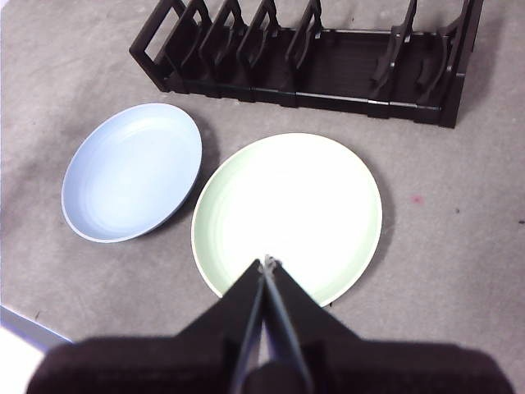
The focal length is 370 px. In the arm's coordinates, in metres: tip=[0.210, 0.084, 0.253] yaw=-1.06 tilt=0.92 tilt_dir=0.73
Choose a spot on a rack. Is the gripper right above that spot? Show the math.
Rack: at (404, 73)
Spot straight below the gripper: (342, 363)
Offset right in the image ~ 0.098 m
Offset up in the image ~ 0.299 m
Image right, in the arm's axes = (cos(yaw), sin(yaw)) = (cos(-1.06), sin(-1.06)) = (0.489, -0.872)
Image up, in the arm's axes = (-sin(yaw), cos(yaw)) = (0.872, 0.489)
Move = offset right * image right + offset up * image up = 0.098 * (0.489, -0.872) + 0.299 * (0.872, 0.489) = (0.309, 0.061) m
Target = tip + move = (0.210, 0.084) + (0.309, 0.061) = (0.519, 0.145) m
Distance to move = sqrt(0.309**2 + 0.061**2) = 0.315 m
Lined up (within 0.02 m)? 0.315 >= 0.02, so no
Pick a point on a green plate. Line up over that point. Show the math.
Green plate: at (294, 199)
Spot straight below the gripper: (342, 363)
Offset right in the image ~ -0.038 m
Offset up in the image ~ 0.166 m
Image right, in the arm's axes = (cos(yaw), sin(yaw)) = (cos(-1.06), sin(-1.06)) = (0.489, -0.872)
Image up, in the arm's axes = (-sin(yaw), cos(yaw)) = (0.872, 0.489)
Move = offset right * image right + offset up * image up = -0.038 * (0.489, -0.872) + 0.166 * (0.872, 0.489) = (0.126, 0.114) m
Target = tip + move = (0.210, 0.084) + (0.126, 0.114) = (0.336, 0.198) m
Distance to move = sqrt(0.126**2 + 0.114**2) = 0.170 m
Lined up before moving (within 0.02 m)? 0.170 >= 0.02, so no
